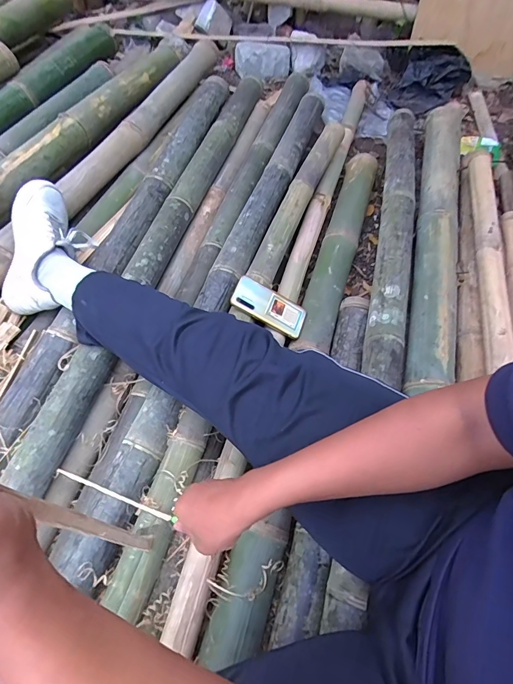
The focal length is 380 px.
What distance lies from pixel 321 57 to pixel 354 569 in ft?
5.530

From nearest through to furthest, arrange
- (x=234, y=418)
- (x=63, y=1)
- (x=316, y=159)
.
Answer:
(x=234, y=418) → (x=316, y=159) → (x=63, y=1)

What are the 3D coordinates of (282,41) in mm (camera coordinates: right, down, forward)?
(97, -1124, 1420)

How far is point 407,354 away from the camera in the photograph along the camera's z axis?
2.387 feet

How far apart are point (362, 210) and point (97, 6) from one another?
1778 millimetres

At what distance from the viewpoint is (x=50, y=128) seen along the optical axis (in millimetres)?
965

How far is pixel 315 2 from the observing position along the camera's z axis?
145.5 cm

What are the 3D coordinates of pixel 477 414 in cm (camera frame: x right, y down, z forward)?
(19.6, 6.4, 33.7)

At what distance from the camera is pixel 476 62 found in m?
1.471

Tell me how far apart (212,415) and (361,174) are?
814 millimetres

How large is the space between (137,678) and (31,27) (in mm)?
1741

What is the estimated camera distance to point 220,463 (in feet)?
2.134

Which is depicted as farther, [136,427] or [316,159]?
[316,159]

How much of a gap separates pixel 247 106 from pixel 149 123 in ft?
0.998

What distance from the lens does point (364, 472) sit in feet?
1.206

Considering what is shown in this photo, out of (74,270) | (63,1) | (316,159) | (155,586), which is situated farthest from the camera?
(63,1)

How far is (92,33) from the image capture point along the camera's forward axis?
1.262 m

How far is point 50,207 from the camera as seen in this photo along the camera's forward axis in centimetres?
79.9

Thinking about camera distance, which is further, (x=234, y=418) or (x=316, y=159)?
(x=316, y=159)

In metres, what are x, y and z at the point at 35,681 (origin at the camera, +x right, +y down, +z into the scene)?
(-0.106, 0.162, 0.181)

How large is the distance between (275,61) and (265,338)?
133.8 cm

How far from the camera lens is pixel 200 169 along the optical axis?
0.967m

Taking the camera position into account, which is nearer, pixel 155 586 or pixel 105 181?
pixel 155 586
